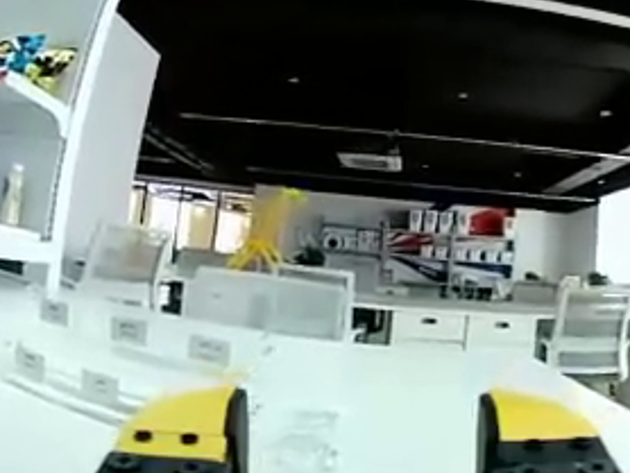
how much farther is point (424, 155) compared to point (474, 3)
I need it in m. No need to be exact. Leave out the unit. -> 2.3
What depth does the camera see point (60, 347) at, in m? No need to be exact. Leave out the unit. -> 0.5
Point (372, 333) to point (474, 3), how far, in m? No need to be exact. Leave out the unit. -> 2.3
